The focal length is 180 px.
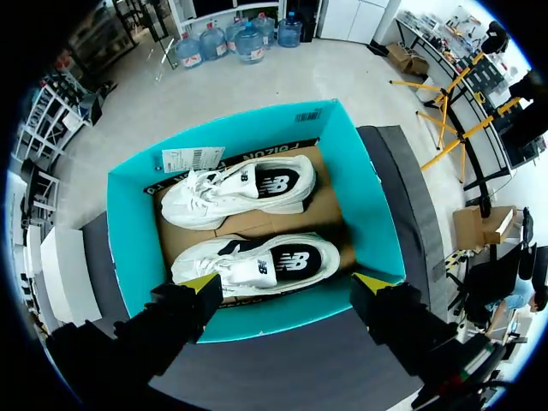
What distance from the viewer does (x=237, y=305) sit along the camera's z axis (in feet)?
0.971

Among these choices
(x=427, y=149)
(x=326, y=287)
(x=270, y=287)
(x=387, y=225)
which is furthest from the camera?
(x=427, y=149)

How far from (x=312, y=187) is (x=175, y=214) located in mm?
239

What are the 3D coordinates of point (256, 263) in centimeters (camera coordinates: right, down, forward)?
(-4.3, 7.4, 24.4)

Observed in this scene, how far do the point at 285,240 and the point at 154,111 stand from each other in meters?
1.945

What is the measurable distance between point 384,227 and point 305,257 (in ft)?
0.439

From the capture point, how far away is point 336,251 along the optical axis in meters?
0.224

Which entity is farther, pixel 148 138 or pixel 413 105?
pixel 413 105

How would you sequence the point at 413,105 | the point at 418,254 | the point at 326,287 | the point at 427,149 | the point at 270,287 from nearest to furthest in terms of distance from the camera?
the point at 270,287 → the point at 326,287 → the point at 418,254 → the point at 427,149 → the point at 413,105

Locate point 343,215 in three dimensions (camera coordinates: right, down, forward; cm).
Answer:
(11.2, 0.9, 34.3)

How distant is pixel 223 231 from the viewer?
1.098 feet

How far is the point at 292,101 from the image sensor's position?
1300 millimetres

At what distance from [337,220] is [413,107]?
6.937 ft

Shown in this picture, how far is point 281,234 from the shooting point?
1.119 feet

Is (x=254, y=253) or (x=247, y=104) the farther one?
(x=247, y=104)

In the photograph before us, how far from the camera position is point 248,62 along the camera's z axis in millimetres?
1344

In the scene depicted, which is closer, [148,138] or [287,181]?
[287,181]

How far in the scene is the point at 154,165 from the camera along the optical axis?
0.241 metres

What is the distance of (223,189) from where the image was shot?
0.252m

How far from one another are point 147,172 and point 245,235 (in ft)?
0.739

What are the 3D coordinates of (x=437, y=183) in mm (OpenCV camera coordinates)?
(1429, -258, 1258)

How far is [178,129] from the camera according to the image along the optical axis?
1.201m

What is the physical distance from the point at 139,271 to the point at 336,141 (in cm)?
41.1
